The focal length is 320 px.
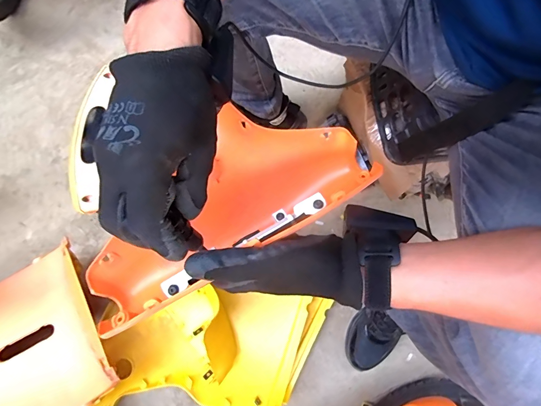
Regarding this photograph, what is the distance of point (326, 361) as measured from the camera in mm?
703

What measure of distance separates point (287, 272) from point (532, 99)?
0.32m

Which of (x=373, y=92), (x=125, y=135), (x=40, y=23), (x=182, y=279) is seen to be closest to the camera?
(x=125, y=135)

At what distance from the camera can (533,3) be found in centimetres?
21.3

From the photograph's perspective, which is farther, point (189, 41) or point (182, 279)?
point (182, 279)

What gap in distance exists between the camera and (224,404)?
2.098 feet

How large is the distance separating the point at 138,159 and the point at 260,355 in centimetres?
57.9

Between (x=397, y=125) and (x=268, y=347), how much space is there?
20.25 inches

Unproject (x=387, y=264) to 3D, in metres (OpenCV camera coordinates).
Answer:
(0.098, 0.051, 0.260)

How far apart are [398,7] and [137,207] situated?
0.36 metres

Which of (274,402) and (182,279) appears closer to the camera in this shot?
(182,279)

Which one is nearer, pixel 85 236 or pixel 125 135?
pixel 125 135

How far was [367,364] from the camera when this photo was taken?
65.0cm

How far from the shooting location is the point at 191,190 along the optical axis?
0.849 feet

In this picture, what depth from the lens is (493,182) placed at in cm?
32.7

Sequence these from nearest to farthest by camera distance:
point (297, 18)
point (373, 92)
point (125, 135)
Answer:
point (125, 135) < point (297, 18) < point (373, 92)

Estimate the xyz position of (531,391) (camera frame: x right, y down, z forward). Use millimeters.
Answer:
(206, 149, 235)

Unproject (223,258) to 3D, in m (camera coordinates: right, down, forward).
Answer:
(-0.035, 0.043, 0.256)

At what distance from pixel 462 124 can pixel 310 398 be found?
62.6 cm

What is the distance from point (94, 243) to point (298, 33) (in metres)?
0.65

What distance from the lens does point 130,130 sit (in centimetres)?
21.2

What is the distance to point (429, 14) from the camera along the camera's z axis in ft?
1.12

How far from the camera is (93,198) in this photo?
673 mm
